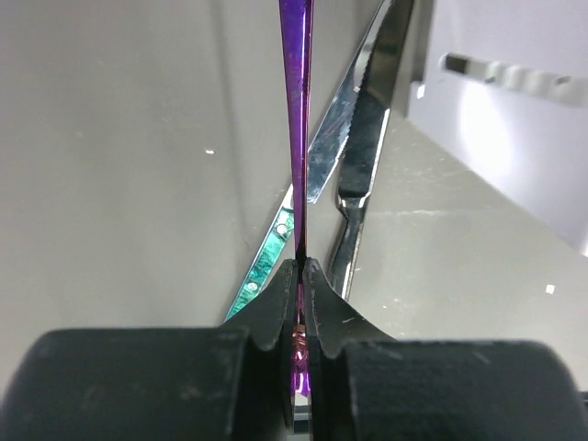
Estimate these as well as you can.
does the point at <22, 243> sit closer to the lens than the point at <150, 39> does
Reply YES or NO.
NO
does the point at <332, 51> sit closer to the lens than the point at <449, 280> does
Reply YES or NO.
YES
does the point at <299, 321> sit closer to the lens than the point at <106, 281> does
Reply YES or NO.
YES
From the camera, how far is the point at <154, 147> in centimetres? Reply in plain English.
Approximately 19 cm.
